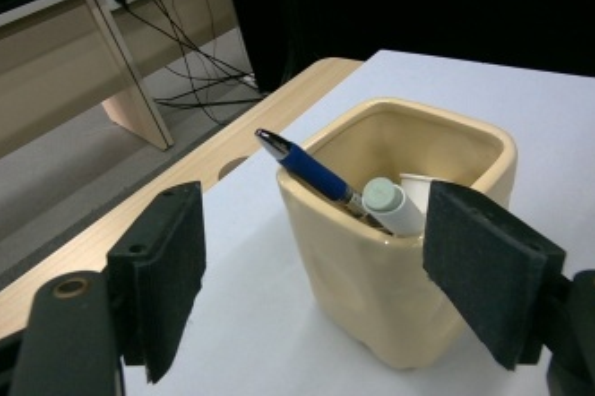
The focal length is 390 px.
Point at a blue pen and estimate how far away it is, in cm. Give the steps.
Position in the image: (287, 151)
Endpoints: (256, 130), (367, 213)
Size in pixels = sqrt((367 - 256)**2 + (213 - 130)**2) = 139 px
True size ~ 6.7 cm
Depth = focal length * true size / size in pixels = 390 * 6.7 / 139 = 18.8 cm
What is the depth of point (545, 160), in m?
0.295
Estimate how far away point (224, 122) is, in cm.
176.9
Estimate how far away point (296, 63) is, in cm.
137.0
